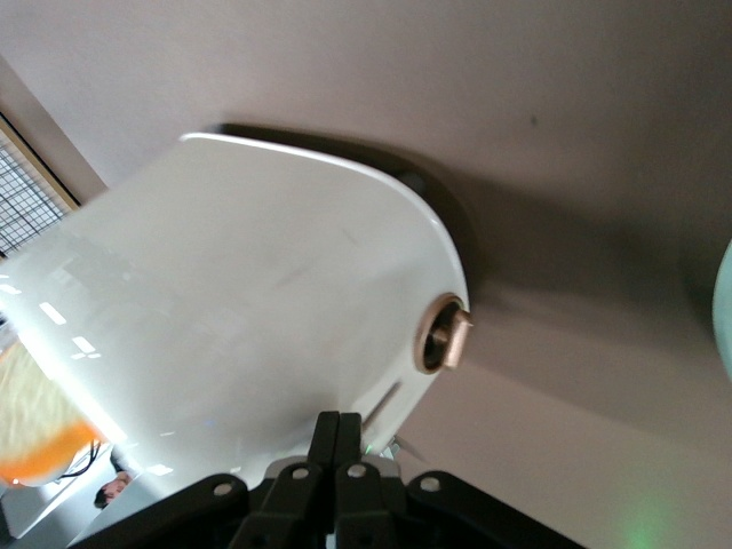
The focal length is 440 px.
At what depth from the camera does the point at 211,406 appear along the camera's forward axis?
14.3cm

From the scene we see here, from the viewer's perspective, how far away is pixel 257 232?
0.591 ft

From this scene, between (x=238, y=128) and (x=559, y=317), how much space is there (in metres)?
0.22

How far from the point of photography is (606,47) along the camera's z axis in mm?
124

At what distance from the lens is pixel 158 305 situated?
6.36 inches

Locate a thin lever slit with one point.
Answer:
[383,403]

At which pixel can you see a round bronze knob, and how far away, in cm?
[445,334], 20.1 cm

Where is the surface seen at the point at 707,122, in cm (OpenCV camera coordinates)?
(9.3, -4.2, 12.1)

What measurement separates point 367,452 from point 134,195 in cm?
17.4

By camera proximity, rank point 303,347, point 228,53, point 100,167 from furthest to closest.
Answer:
1. point 100,167
2. point 228,53
3. point 303,347

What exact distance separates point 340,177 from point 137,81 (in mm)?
225

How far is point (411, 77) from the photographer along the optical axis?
0.17m

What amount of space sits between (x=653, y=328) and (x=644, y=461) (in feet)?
0.37

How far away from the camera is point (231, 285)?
0.537 feet

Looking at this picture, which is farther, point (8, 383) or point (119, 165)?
point (119, 165)

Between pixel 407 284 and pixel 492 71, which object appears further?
pixel 407 284

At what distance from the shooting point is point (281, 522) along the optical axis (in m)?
0.08

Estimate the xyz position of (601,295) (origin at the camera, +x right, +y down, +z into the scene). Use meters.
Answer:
(0.098, 0.009, 0.186)

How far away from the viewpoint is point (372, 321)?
0.17 metres
